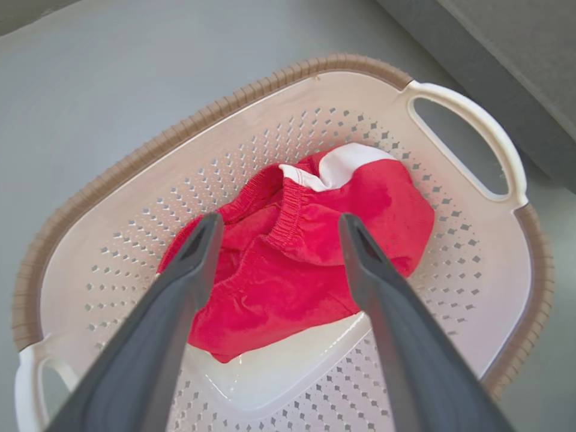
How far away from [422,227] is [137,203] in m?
0.20

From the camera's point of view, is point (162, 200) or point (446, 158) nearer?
point (162, 200)

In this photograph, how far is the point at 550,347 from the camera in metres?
0.35

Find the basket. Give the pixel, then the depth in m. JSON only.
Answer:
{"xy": [127, 168], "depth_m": 0.158}

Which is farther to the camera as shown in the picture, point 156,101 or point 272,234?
point 156,101

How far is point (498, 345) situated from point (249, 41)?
0.40 meters

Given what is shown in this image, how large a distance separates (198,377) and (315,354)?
110mm

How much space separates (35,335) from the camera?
13.3 centimetres

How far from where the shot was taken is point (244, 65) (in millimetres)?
361

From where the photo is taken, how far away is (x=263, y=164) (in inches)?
9.90

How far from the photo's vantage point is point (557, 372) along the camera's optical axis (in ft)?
1.12

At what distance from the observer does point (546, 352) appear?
34.5 centimetres

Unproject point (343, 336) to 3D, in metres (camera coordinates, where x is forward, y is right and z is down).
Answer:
(0.295, 0.055, 0.120)

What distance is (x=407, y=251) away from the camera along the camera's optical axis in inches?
8.78

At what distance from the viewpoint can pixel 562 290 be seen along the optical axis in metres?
0.37

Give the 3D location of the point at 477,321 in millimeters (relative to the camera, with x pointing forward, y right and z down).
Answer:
(211, 133, 74)

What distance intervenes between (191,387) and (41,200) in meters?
0.24

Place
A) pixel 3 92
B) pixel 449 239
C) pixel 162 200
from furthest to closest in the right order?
pixel 3 92, pixel 449 239, pixel 162 200
